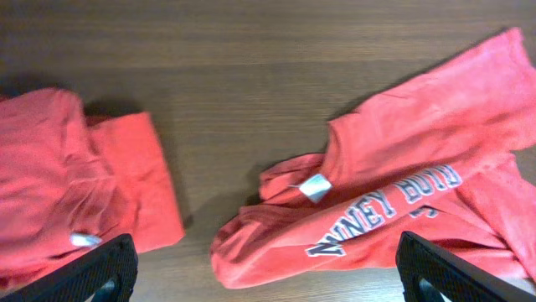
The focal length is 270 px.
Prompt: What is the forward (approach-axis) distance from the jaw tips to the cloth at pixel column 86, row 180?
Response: roughly 0.203 m

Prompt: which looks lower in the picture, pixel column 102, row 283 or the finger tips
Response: pixel column 102, row 283

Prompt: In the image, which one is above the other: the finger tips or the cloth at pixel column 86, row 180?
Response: the cloth at pixel column 86, row 180

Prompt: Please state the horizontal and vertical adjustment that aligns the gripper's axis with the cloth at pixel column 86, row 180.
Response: left by 0.218 m / down by 0.101 m

